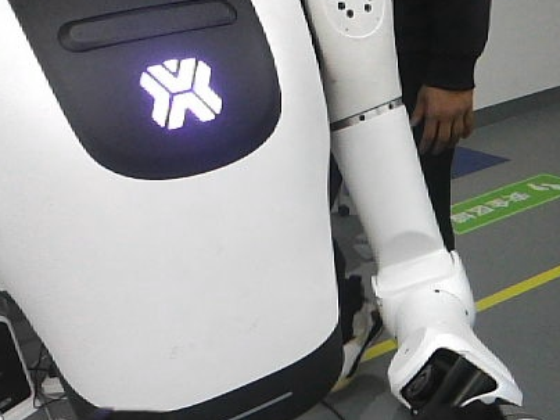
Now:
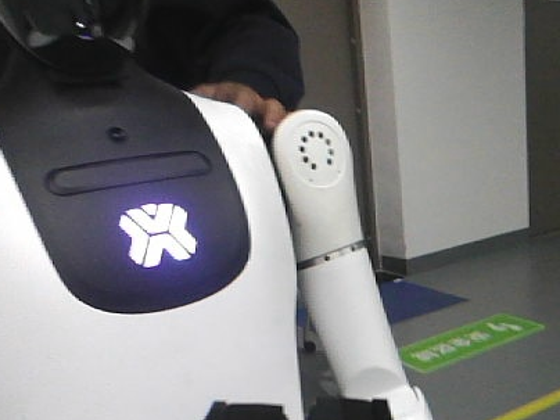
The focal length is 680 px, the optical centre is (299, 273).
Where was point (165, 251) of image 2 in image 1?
[189, 111]
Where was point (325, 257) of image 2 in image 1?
[360, 116]
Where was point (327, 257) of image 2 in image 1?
[363, 116]
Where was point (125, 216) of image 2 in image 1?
[146, 74]
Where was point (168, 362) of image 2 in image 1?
[198, 230]
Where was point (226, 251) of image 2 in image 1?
[254, 111]
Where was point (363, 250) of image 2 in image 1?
[402, 107]
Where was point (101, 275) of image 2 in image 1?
[124, 139]
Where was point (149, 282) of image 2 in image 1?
[173, 145]
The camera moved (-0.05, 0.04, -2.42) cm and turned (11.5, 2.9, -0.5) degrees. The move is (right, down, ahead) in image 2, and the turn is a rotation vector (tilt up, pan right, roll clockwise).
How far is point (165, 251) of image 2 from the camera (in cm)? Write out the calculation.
In image 1: (189, 111)
Lens distortion: small
Corrected for the turn = (189, 111) rotated by (-11.5, -2.9, 0.5) degrees = (158, 249)
Disparity in x = 158 - 165 = -7 px, too small to triangulate
Depth ≈ 53.5 cm
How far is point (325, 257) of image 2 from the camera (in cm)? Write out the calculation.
In image 1: (360, 116)
Lens distortion: small
Corrected for the turn = (360, 116) rotated by (-11.5, -2.9, 0.5) degrees = (325, 256)
Disparity in y = 256 - 257 = -1 px, too small to triangulate
Depth ≈ 71.0 cm
